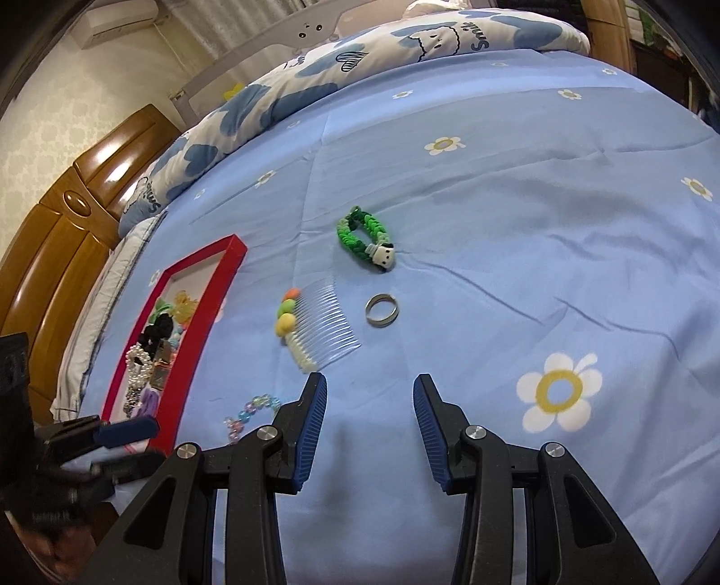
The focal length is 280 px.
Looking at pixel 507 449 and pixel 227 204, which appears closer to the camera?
pixel 507 449

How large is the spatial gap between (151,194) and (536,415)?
1.196m

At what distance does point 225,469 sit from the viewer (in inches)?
2.54

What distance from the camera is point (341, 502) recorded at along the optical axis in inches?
4.89

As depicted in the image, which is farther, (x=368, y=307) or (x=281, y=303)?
(x=281, y=303)

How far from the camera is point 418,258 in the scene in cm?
20.5

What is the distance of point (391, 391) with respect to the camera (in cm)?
15.6

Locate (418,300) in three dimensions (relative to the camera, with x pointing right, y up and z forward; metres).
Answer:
(0.035, 0.006, 0.184)

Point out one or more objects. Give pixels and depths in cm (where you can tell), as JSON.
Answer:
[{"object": "clear hair comb", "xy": [315, 326]}, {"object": "blue bedspread", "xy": [563, 234], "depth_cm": 16.1}, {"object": "green braided band", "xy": [362, 236]}, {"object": "metal ring", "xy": [381, 311]}]

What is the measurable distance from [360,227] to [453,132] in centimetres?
19.6

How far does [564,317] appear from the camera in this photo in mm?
131

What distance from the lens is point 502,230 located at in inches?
7.35

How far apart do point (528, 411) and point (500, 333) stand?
0.162 ft

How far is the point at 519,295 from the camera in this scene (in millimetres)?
153

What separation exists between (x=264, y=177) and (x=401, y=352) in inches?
17.61

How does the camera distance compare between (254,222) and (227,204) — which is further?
(227,204)

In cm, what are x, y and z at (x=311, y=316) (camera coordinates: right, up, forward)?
(-4.4, -0.5, 21.7)

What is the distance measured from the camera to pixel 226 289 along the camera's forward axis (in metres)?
0.292
